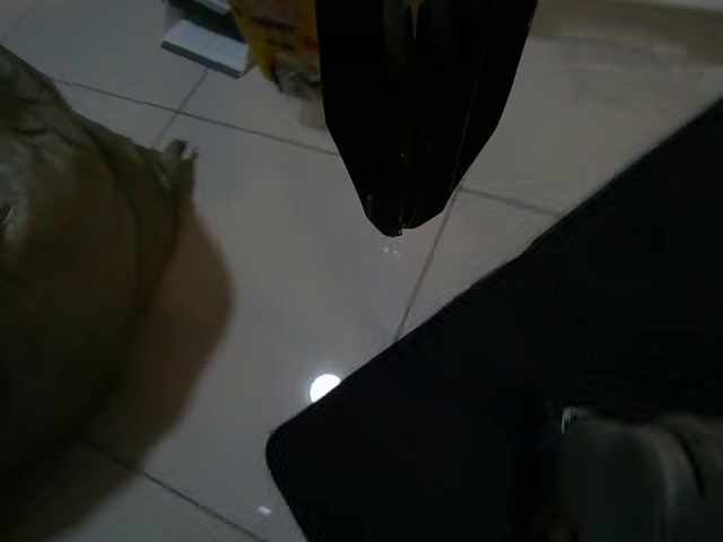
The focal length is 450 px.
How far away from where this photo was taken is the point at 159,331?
710 mm

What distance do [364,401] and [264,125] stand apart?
0.544 m

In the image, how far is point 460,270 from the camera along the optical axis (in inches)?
25.51

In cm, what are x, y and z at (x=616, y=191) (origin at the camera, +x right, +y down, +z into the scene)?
(37.5, -13.0, 65.8)

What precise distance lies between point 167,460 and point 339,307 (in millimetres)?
313

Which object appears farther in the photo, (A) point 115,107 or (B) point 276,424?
(A) point 115,107

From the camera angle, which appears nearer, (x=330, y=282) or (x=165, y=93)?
(x=330, y=282)

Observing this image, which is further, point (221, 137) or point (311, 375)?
point (221, 137)

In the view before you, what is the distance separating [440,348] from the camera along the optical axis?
2.002 ft

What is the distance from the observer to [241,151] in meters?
0.826

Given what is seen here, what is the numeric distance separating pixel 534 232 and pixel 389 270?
221 millimetres

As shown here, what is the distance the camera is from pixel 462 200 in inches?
27.37

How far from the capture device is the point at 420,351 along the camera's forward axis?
614mm

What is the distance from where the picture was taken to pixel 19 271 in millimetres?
438

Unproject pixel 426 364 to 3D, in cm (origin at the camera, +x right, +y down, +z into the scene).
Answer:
(8.7, 11.4, 60.6)

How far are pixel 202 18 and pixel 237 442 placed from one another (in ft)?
2.798

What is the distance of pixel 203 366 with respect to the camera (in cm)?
66.9

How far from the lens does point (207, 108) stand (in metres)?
0.879

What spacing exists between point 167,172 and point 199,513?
55.9 centimetres

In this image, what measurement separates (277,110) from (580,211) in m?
0.566

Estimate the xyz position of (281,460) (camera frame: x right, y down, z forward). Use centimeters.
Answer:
(-10.6, 23.7, 58.7)
